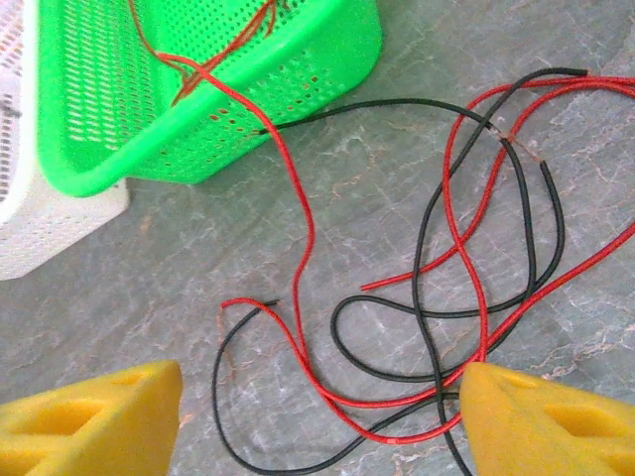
**Question:** Of the two, the spot at pixel (30, 275) and the spot at pixel (226, 148), which is closest to the camera?
**Answer:** spot at pixel (226, 148)

**Question:** Of the two, the spot at pixel (603, 403) and the spot at pixel (171, 214), which is closest to the camera?
**Answer:** spot at pixel (603, 403)

**Question:** what is distance of the spot at pixel (53, 200) to the camera
Measure in cm. Just the number.
**Answer:** 28.5

